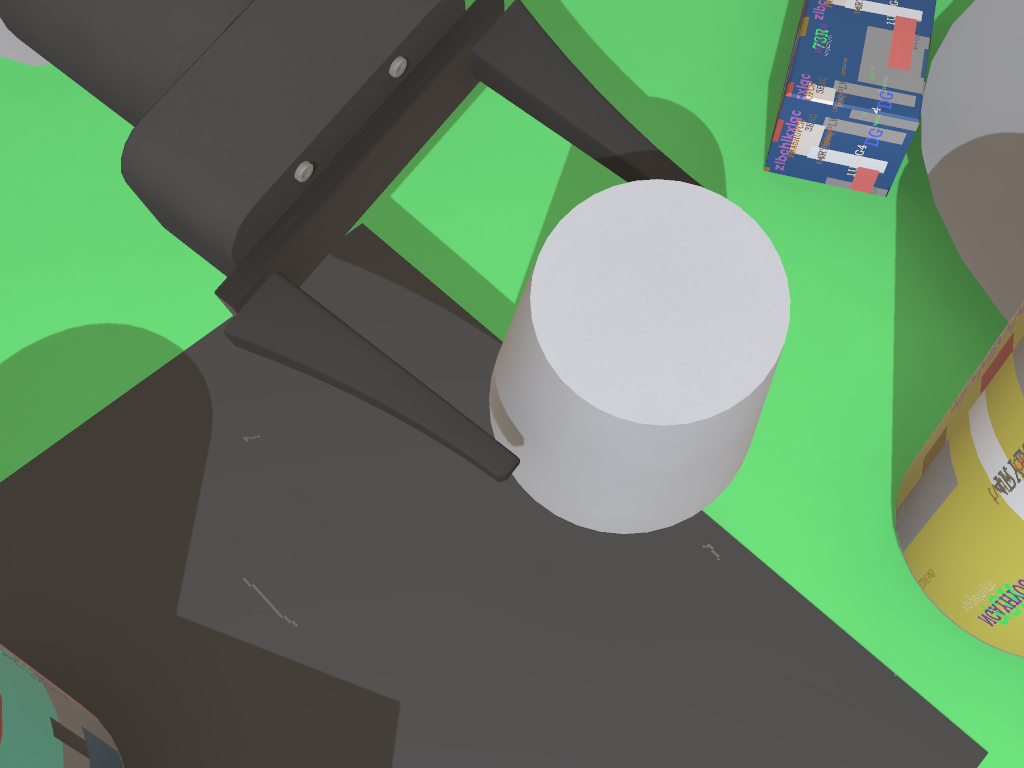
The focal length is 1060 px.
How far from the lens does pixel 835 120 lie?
360mm

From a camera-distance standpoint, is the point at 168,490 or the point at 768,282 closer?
the point at 768,282

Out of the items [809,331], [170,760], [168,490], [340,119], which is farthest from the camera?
[809,331]

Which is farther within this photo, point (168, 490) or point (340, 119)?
point (168, 490)

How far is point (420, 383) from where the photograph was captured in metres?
0.247

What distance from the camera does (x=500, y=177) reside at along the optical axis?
38.8 centimetres

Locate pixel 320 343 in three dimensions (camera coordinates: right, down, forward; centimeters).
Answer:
(-4.5, -0.9, 24.8)

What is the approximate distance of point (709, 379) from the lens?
0.680 feet

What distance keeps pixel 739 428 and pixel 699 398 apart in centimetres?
2.6

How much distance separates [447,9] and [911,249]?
19.7 cm

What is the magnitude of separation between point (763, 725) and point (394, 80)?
19.3cm

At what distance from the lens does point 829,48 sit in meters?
0.368

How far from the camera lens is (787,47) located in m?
0.424

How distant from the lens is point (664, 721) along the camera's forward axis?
28.6 centimetres

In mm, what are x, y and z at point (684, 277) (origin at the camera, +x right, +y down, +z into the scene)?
(34, -21, 213)

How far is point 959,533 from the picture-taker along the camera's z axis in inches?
10.76

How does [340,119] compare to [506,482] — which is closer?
[340,119]

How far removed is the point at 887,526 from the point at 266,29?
0.221 metres

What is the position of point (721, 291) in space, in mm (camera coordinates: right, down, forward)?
(42, -18, 212)

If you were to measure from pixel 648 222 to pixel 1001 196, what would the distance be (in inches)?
8.20

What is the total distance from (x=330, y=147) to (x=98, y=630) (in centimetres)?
15.4

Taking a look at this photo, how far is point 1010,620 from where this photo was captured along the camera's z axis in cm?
27.7

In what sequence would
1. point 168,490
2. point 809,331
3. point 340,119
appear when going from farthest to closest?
point 809,331, point 168,490, point 340,119
